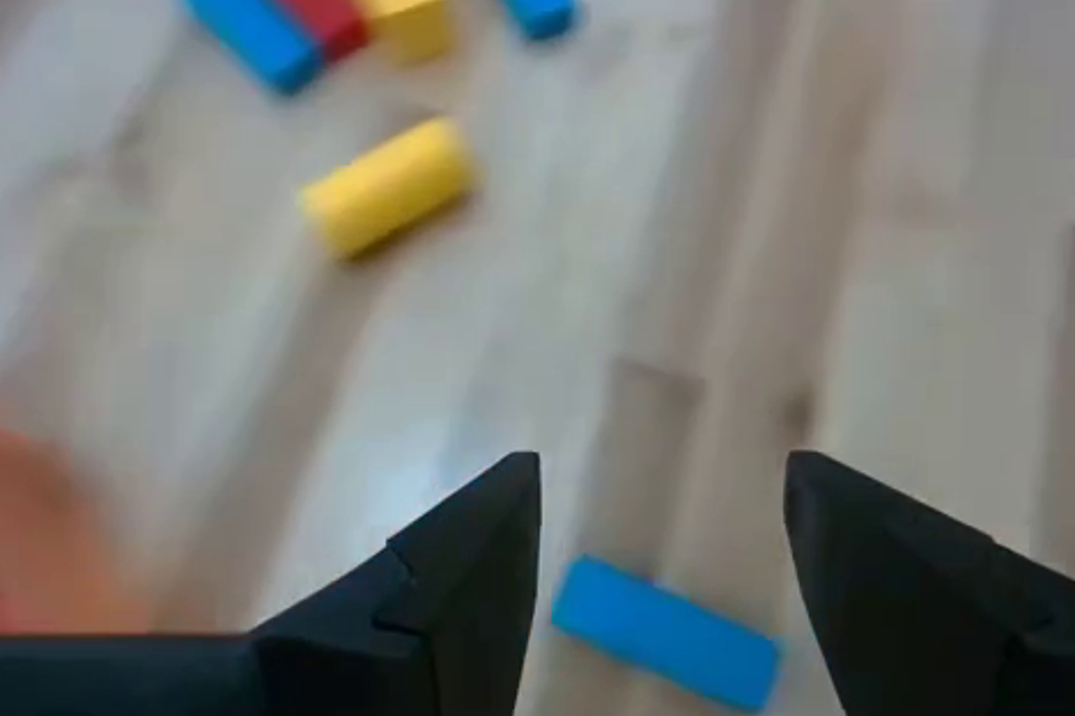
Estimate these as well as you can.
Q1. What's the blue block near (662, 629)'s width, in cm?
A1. 2.5 cm.

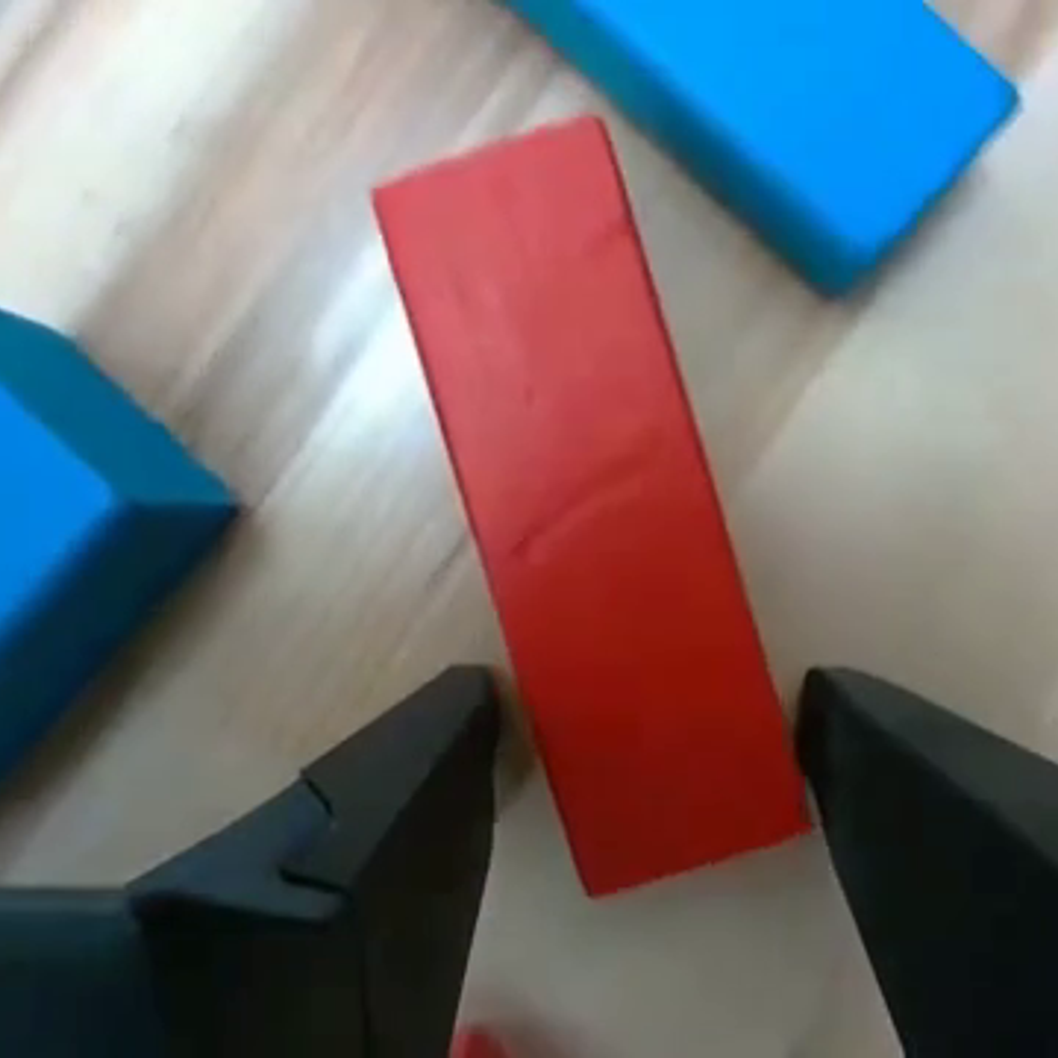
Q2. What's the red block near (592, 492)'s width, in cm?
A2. 2.3 cm.

